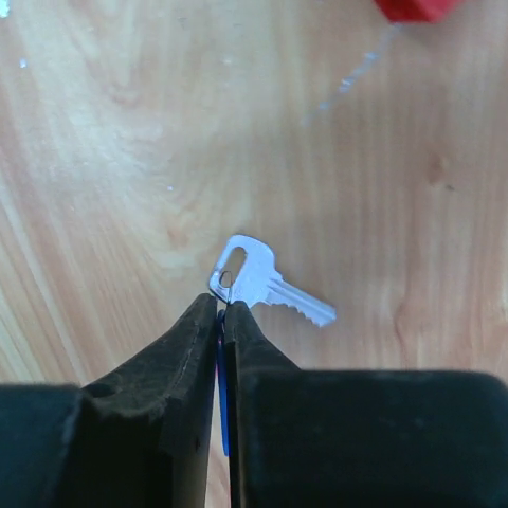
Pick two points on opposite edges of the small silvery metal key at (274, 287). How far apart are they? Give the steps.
Physical size ≈ 5.1 cm
Edge pixels: (218, 259), (336, 318)
Size in the image = √((336 − 218)² + (318 − 259)²) = 132 px
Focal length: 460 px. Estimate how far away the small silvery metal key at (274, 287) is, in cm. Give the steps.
Depth = focal length × physical size / size in the image = 460 × 5.1 / 132 = 17.8 cm
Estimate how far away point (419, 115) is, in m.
0.14
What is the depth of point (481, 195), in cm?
15.5
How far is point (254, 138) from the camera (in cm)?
14.5
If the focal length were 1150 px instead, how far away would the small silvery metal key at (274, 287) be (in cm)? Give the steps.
Depth = focal length × physical size / size in the image = 1150 × 5.1 / 132 = 44.4 cm
